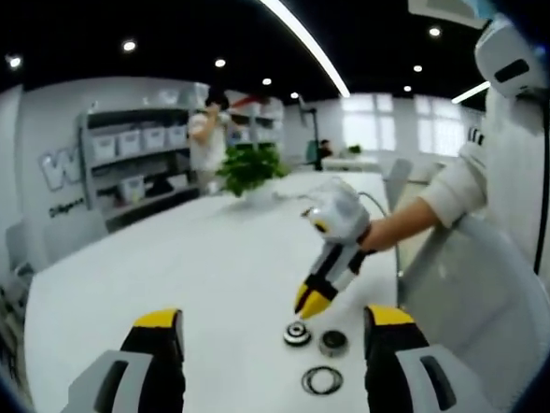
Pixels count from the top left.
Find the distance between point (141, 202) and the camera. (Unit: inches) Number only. 73.2
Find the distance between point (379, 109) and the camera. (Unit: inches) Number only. 160.9
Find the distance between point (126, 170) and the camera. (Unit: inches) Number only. 82.1
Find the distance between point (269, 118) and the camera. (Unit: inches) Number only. 157.1
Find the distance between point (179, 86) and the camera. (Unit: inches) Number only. 101.2
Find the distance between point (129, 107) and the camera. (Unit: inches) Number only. 59.4
